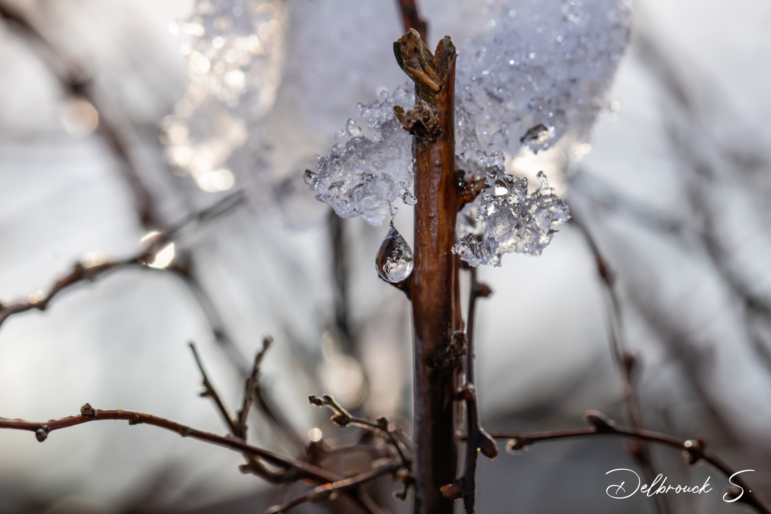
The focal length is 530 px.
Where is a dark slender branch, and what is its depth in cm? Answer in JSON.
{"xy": [250, 389], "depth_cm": 7.1}
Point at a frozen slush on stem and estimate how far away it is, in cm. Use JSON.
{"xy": [513, 219], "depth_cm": 5.3}
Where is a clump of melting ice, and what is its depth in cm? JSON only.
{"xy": [368, 163], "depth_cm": 5.4}
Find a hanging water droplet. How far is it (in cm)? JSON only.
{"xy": [394, 257], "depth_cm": 5.1}
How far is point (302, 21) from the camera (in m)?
0.10
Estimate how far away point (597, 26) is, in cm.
7.2
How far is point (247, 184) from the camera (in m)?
0.10
